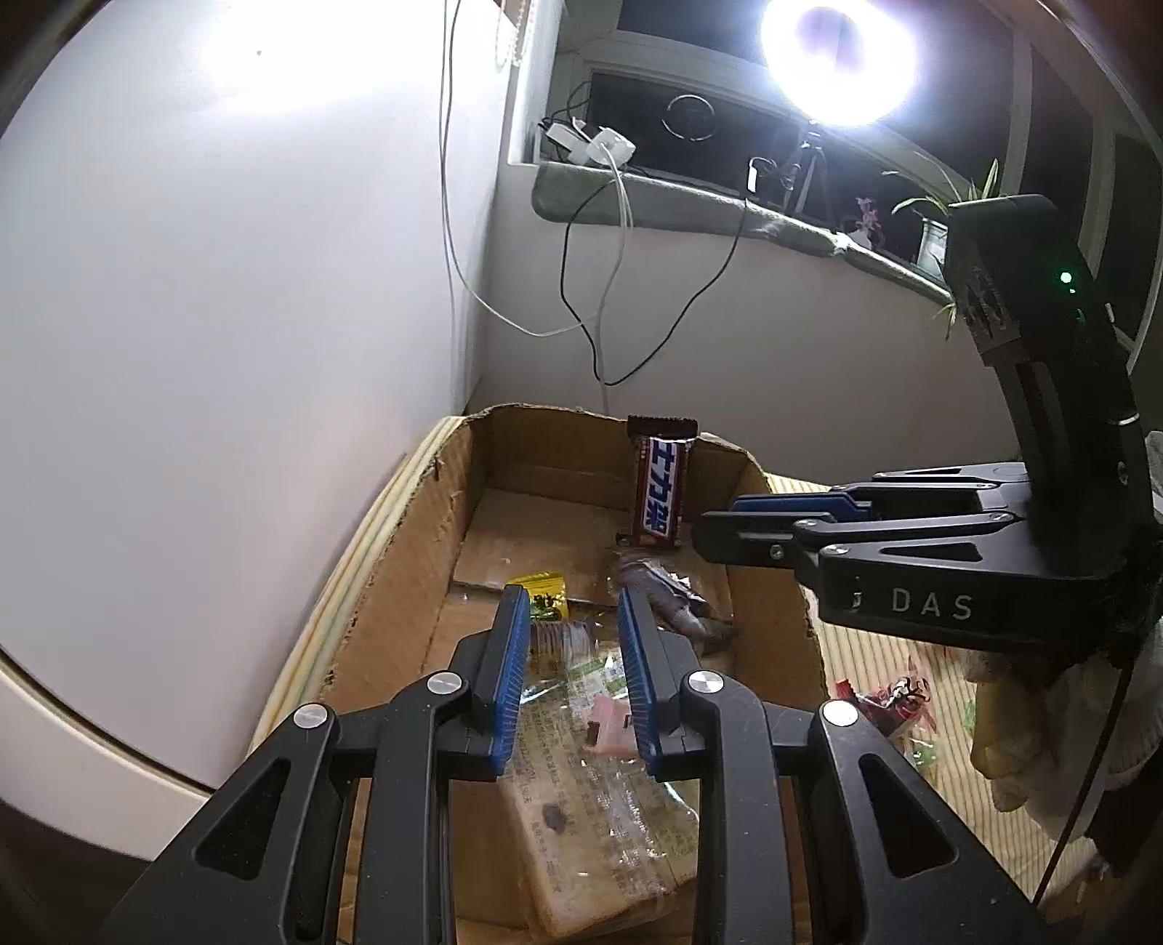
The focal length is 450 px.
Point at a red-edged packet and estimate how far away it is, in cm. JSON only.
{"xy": [664, 441], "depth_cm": 23.7}
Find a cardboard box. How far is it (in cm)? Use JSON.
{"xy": [510, 490], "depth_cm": 28.0}
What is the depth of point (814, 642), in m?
0.15
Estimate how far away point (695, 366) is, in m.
0.62
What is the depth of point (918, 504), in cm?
12.9
